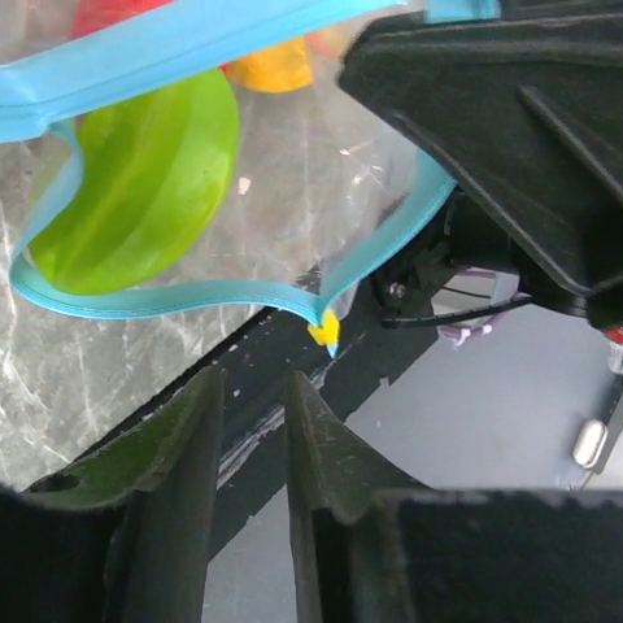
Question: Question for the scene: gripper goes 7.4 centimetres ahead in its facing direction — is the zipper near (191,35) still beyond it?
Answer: no

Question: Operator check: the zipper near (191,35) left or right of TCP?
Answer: left

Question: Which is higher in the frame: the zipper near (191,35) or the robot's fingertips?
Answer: the zipper near (191,35)

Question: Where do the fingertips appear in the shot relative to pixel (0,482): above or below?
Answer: above

